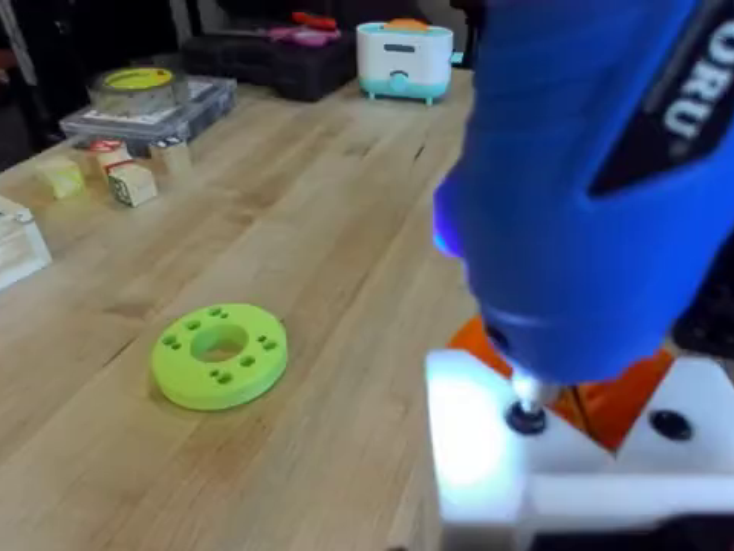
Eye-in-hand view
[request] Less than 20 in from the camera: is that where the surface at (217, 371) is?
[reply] Yes
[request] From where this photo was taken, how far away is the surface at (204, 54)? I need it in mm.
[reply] Approx. 832 mm
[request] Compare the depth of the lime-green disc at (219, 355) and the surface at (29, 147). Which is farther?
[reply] The surface at (29, 147)
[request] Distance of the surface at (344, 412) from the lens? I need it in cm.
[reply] Approx. 36.0 cm
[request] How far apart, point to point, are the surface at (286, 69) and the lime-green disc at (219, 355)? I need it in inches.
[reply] Approx. 20.3 in
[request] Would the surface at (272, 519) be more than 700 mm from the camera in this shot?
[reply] No
